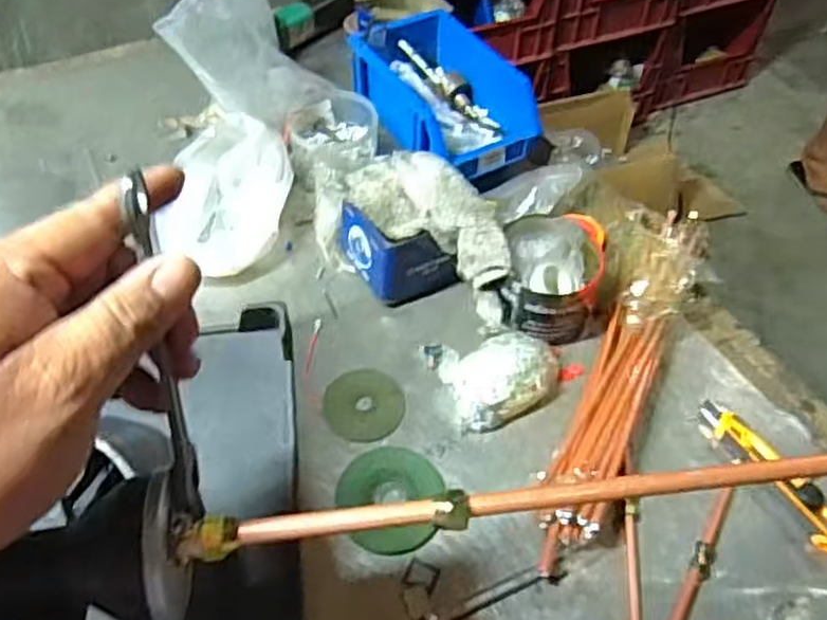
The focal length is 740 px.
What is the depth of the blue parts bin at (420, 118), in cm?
100.3
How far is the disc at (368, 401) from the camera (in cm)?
74.6
